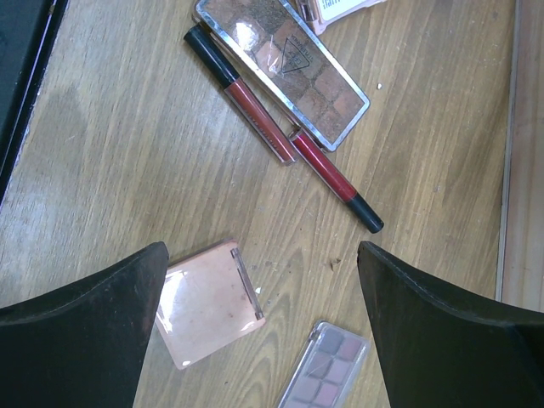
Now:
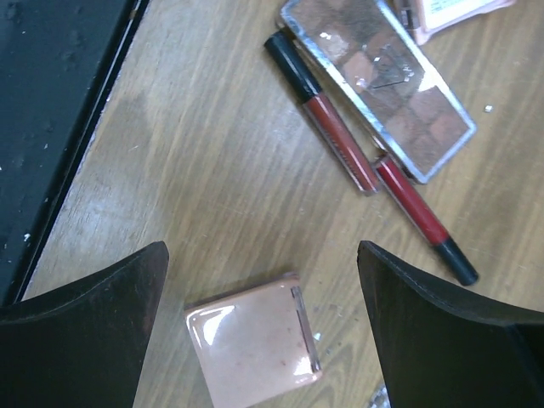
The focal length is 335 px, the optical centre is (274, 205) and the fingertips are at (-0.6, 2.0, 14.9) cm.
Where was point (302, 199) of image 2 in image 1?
[232, 173]
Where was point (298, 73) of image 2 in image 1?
[218, 62]
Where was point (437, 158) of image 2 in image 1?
[341, 129]
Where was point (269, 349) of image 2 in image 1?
[217, 305]
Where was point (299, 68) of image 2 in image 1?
[218, 58]
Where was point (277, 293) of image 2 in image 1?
[219, 256]
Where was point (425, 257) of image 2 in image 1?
[341, 213]
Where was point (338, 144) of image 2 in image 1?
[259, 122]
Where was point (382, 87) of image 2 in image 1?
[290, 71]
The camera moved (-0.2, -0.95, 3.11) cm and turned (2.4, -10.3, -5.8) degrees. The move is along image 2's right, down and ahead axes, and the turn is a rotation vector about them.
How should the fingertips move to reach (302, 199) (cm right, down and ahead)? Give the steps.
Match in image 1: (232, 173)
Lens distortion: small
With the camera's turn undone = (232, 173) rotated by (-2.4, 10.3, 5.8) degrees = (295, 186)
Disparity in y = 186 − 199 = -13 px
Pixels from centre = 186 − 205 = -19 px
Depth = (focal length × move down − pixels from centre × move ahead) ÷ disparity = (335 × (-0.95) − (-19) × 3.11) ÷ (-13) = (-318.25 − (-59.09)) ÷ (-13) = -259.16 ÷ (-13) = 19.9 cm
Right of the camera = (x − centre x) × depth ÷ focal length = (302 − 274) × 19.9 ÷ 335 = 1.7 cm
Down from the camera = (y − centre y) × depth ÷ focal length = (199 − 205) × 19.9 ÷ 335 = -0.4 cm
Offset = (right, down, depth) − fingertips = (1.7, -0.4, 19.9) − (-0.6, 2.0, 14.9) = (2.3, -2.4, 5.0) cm
Is that point where the fingertips would close? no
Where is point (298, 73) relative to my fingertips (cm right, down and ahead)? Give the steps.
Match in image 1: (218, 62)
Lens distortion: small
With the camera's turn undone = (218, 62) rotated by (-2.4, 10.3, 5.8) degrees = (293, 78)
Disparity in x = 293 − 298 = -5 px, too small to triangulate
Estimated depth ≈ 17.9 cm
Right of the camera = (x − centre x) × depth ÷ focal length = (298 − 274) × 17.9 ÷ 335 = 1.3 cm
Down from the camera = (y − centre y) × depth ÷ focal length = (73 − 205) × 17.9 ÷ 335 = -7.1 cm
Offset = (right, down, depth) − fingertips = (1.3, -7.1, 17.9) − (-0.6, 2.0, 14.9) = (1.9, -9.1, 3.0) cm
Is that point where the fingertips would close? no
